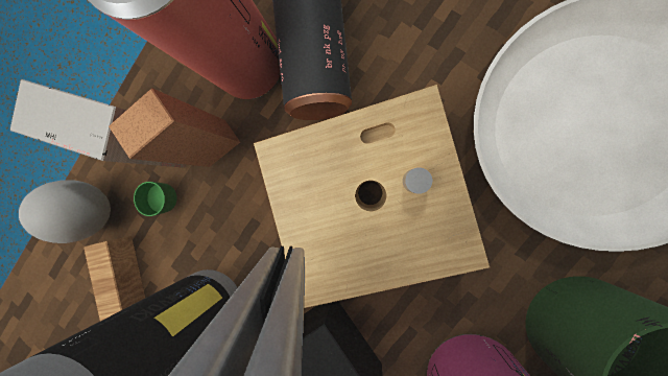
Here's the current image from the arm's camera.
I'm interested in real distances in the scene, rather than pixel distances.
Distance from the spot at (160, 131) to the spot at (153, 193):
4.7 inches
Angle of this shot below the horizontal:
82 degrees
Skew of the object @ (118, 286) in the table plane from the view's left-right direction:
76 degrees
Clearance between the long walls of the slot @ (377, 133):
0.4 inches
